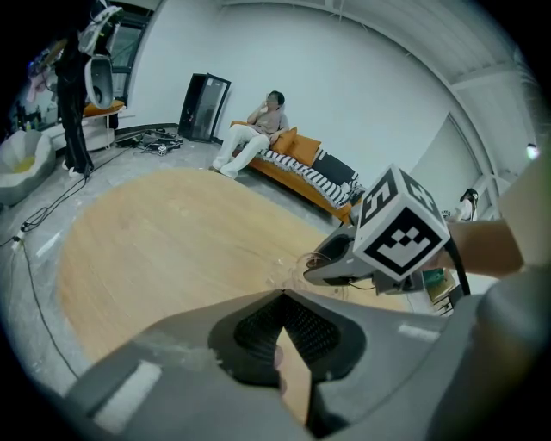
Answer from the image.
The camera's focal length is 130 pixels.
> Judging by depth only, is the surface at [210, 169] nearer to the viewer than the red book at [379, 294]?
I can't find the red book in this picture.
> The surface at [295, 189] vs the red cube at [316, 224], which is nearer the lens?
There isn't a red cube in this view.
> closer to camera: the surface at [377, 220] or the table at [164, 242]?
Looks like the surface at [377, 220].
